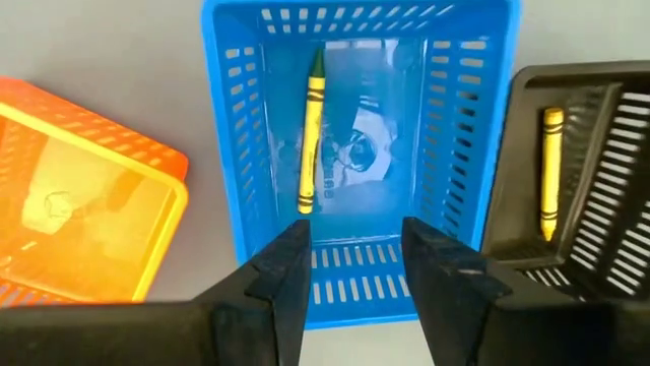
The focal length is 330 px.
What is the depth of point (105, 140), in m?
0.142
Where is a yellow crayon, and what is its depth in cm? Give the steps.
Pixel: (317, 75)
Edge pixels: (305, 213), (319, 49)
Apparent size = sqrt((319 - 305)^2 + (213 - 49)^2) = 165 px
True size: about 9.0 cm
Distance from the camera = focal length * true size / apparent size = 330 * 9.0 / 165 = 18.0 cm
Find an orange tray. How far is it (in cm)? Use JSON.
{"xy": [93, 191], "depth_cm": 18.8}
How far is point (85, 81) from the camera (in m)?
0.167
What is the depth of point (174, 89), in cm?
17.2
